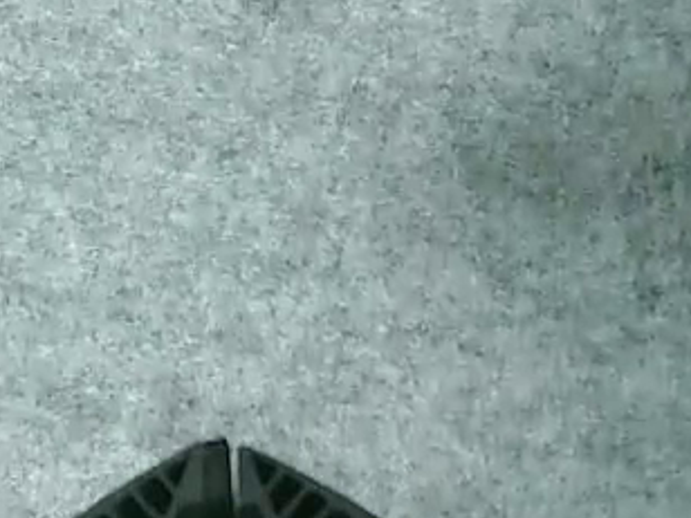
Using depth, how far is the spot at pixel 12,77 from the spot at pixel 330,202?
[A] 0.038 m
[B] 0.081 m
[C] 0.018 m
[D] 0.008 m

B

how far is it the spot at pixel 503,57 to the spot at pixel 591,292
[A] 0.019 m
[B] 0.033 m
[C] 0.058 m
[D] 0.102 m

C

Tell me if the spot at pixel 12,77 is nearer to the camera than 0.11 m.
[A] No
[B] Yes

A

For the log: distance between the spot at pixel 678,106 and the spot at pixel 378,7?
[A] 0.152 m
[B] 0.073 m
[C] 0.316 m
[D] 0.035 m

B

